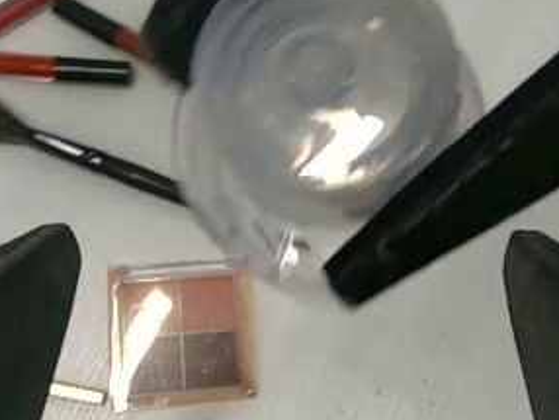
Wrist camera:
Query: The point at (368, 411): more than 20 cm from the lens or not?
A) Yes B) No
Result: A
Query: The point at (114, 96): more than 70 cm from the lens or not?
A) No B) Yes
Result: A
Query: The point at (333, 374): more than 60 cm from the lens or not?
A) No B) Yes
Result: A
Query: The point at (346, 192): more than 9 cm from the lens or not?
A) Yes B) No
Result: B
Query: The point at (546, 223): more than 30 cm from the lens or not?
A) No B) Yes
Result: B
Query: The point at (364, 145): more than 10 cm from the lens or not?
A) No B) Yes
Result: A
